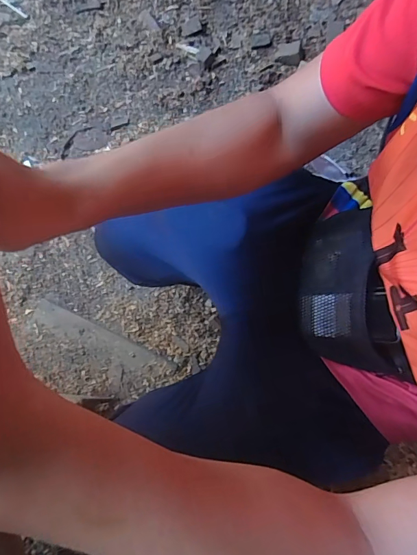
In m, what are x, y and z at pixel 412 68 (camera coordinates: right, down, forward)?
(0.140, -0.144, 0.275)

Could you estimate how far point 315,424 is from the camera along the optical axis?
43.3cm

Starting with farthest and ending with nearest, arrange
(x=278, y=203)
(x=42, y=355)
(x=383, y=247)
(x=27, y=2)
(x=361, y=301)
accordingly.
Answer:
(x=27, y=2) > (x=42, y=355) > (x=278, y=203) > (x=361, y=301) > (x=383, y=247)

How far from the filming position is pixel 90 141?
94.3 cm

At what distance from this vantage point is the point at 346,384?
48.9cm

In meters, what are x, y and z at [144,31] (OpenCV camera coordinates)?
(-0.164, -0.627, 1.024)

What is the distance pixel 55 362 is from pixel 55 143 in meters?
0.505

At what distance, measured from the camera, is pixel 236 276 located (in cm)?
52.4

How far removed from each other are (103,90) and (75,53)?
0.136 m

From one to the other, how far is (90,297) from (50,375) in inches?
6.89

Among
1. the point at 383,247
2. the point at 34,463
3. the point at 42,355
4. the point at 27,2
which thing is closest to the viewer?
the point at 34,463

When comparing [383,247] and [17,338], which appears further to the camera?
[17,338]

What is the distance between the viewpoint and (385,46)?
0.278 m

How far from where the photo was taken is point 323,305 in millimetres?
485

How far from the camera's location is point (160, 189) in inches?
12.79

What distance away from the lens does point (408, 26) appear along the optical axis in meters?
0.263

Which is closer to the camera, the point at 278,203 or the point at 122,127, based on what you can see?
the point at 278,203

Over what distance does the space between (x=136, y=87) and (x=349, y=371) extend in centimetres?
84.2

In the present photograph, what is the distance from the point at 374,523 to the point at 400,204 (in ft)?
0.751

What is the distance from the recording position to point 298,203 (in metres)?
0.540

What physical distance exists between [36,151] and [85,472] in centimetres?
92.5

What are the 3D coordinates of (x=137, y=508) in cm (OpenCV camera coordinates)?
(-3.0, 9.9, 17.2)

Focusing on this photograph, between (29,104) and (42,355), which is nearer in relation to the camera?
(42,355)
